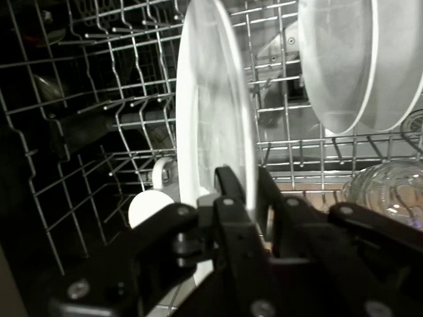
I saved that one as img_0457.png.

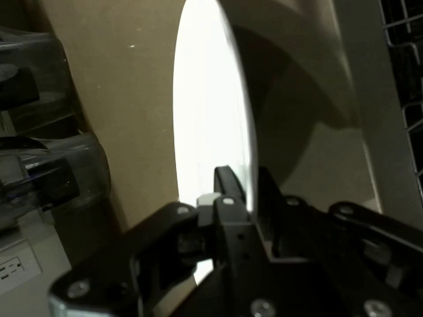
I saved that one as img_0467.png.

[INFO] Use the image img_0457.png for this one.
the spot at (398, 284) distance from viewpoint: 11 cm
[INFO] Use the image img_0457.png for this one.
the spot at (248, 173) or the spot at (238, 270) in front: The spot at (238, 270)
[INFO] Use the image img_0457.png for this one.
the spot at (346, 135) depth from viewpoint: 44 cm
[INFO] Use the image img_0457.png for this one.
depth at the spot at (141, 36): 47 cm
